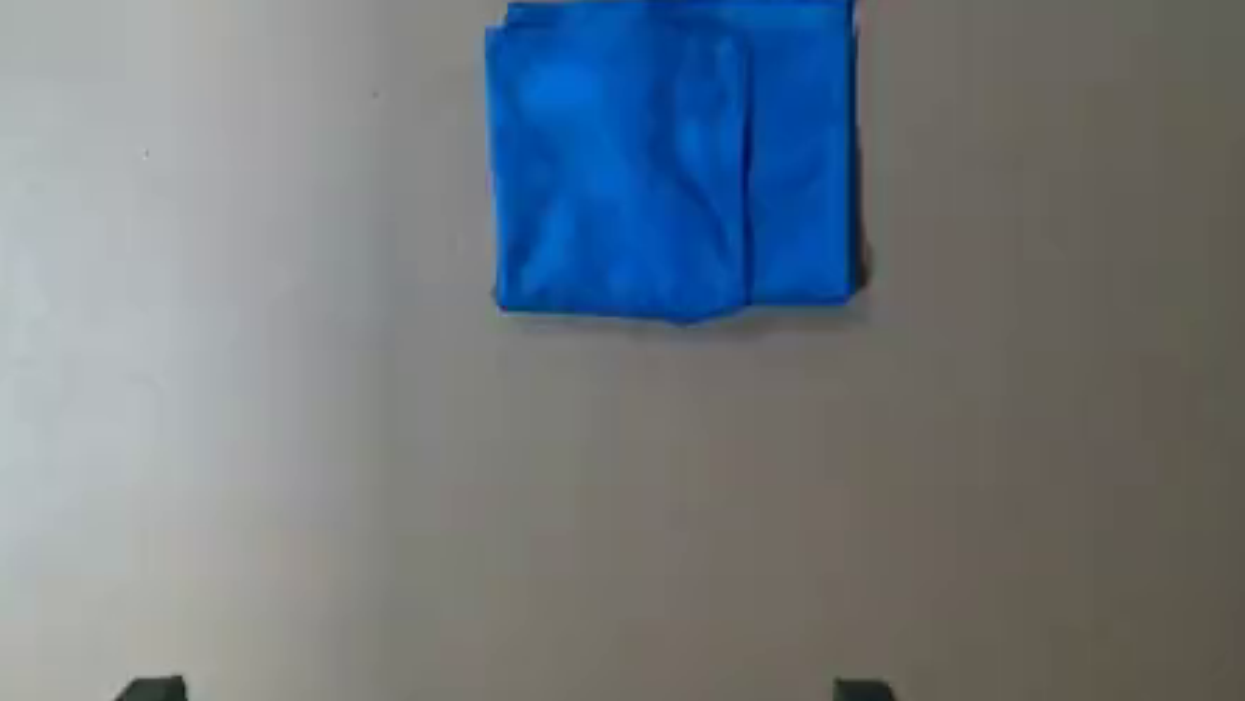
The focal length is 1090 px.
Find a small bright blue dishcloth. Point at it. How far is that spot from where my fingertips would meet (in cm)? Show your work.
Where the fingertips would meet: at (519, 690), depth ≈ 15.6 cm
Small bright blue dishcloth: at (671, 130), depth ≈ 50.2 cm
Ahead = object depth - fingertip depth = 50.2 - 15.6 = 34.6 cm
Right of the fingertips ≈ 5.1 cm
Down from the fingertips ≈ -13.8 cm
Distance = √(ahead² + right² + down²) = √(34.6² + 5.1² + (-13.8)²) = 37.6 cm
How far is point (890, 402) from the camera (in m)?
0.534
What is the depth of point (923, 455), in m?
0.538
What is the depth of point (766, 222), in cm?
51.2
